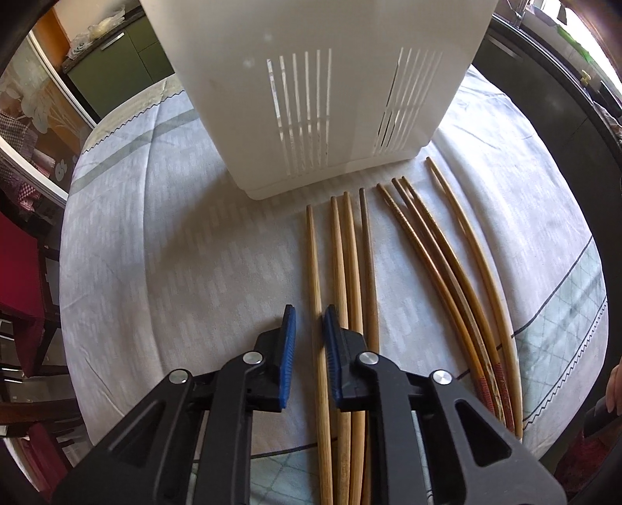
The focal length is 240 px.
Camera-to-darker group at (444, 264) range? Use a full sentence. The darker group at (444, 264) appears at a camera distance of 13.3 centimetres.
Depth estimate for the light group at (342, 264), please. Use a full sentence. The depth of the light group at (342, 264) is 13.6 centimetres.
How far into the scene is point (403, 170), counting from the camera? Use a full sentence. Point (403, 170) lies at roughly 15.6 centimetres from the camera.
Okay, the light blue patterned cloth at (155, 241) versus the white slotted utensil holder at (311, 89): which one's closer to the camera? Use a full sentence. Between the light blue patterned cloth at (155, 241) and the white slotted utensil holder at (311, 89), the one that comes first in depth is the white slotted utensil holder.
